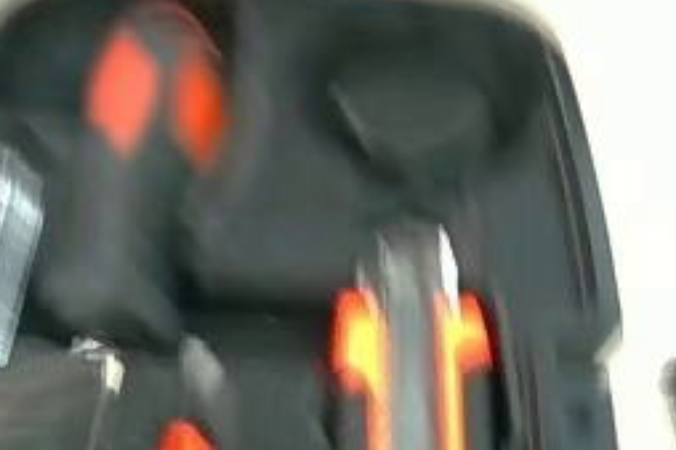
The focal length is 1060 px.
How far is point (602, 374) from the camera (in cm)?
18.8
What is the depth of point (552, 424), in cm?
18.3
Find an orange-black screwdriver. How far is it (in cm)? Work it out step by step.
Position in the image: (150, 142)
Opposite edges: (74, 156), (191, 182)
Span in the image = √((191 - 74)² + (182 - 156)²) = 120 px
True span ≈ 2.6 cm
Distance from the camera = focal length × true span / span in the image = 1060 × 2.6 / 120 = 23.0 cm
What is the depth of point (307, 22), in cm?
24.8
